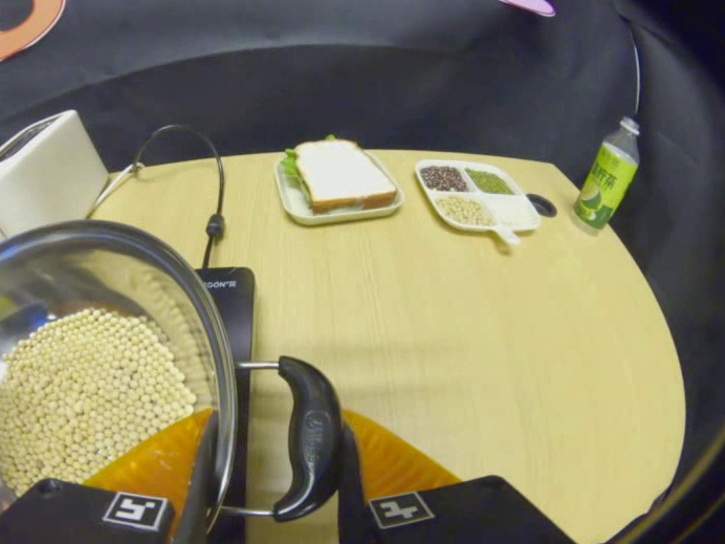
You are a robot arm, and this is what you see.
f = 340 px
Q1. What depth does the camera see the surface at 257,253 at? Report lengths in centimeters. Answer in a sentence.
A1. The distance between the lens and the surface at 257,253 is 35.3 centimeters.

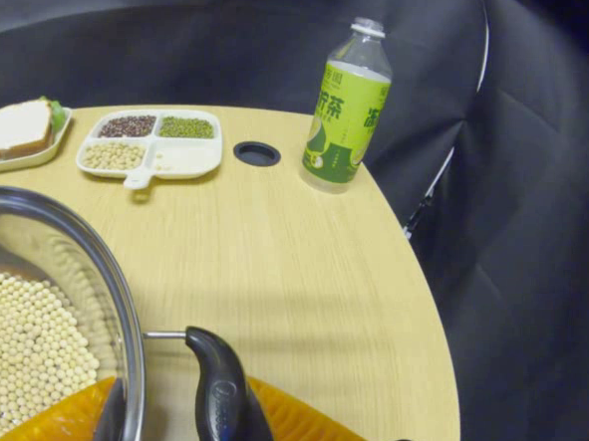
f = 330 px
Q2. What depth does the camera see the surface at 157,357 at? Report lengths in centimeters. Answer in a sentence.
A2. The distance between the lens and the surface at 157,357 is 17.4 centimeters.

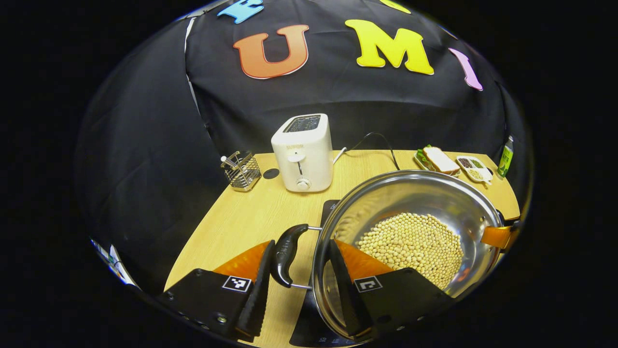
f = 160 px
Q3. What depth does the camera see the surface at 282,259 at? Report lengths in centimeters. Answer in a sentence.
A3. The distance between the lens and the surface at 282,259 is 11.3 centimeters.

